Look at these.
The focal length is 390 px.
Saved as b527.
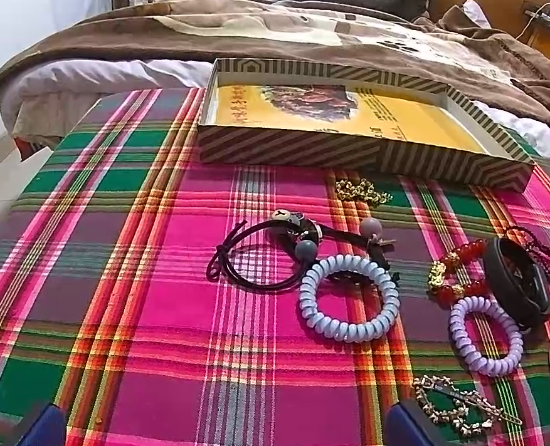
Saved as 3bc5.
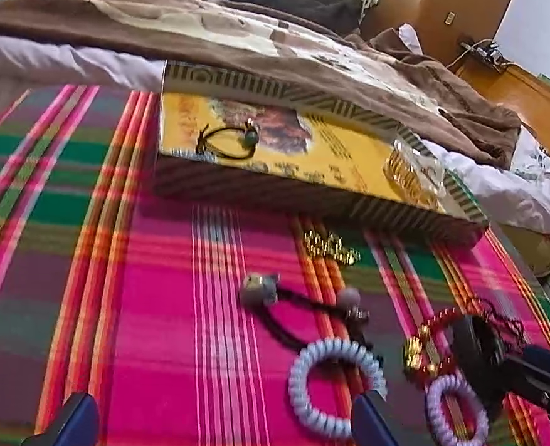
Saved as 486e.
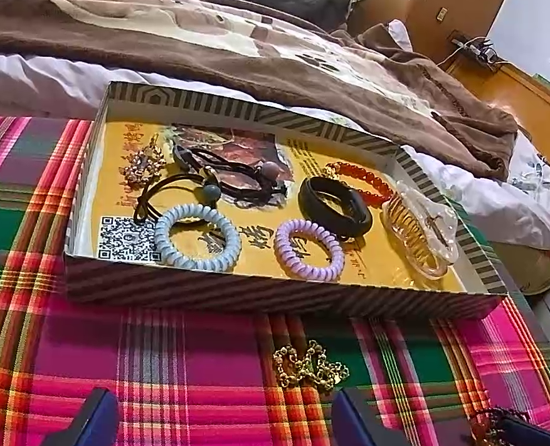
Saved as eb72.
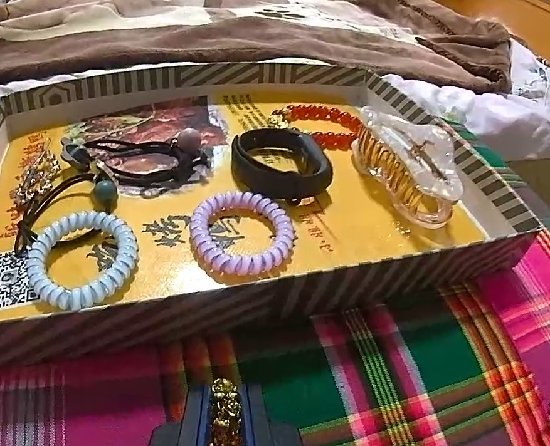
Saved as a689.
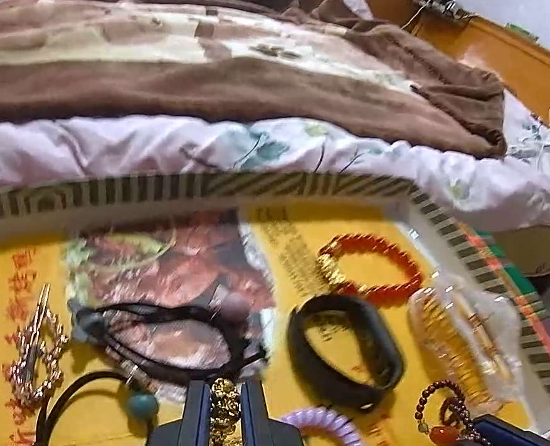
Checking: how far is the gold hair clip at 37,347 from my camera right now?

0.147 meters

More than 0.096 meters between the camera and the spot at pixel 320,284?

Yes

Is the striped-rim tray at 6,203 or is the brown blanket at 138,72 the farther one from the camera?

The brown blanket

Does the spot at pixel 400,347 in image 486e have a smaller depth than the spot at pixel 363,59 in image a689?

Yes

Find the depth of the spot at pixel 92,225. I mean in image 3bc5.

0.218 meters

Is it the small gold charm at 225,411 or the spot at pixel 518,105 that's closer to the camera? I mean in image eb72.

The small gold charm at 225,411

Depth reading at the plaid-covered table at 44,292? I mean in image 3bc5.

0.170 meters

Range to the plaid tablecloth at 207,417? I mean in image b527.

0.147 meters

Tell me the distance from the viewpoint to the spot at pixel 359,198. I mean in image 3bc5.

0.295 meters

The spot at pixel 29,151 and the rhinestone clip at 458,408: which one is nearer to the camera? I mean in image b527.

The rhinestone clip at 458,408

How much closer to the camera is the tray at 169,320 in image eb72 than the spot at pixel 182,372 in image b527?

0.034 meters

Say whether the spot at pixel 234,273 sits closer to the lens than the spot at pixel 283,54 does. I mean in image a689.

Yes

